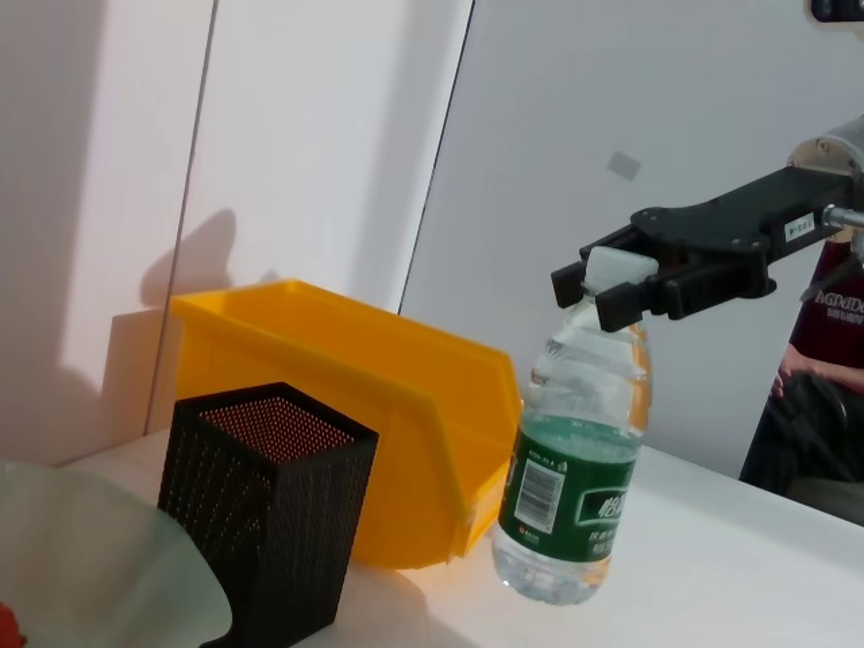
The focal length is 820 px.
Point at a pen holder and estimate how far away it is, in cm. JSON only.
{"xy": [265, 520], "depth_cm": 35.7}
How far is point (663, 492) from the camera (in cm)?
72.7
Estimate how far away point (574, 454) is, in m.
0.393
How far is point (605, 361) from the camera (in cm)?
39.2
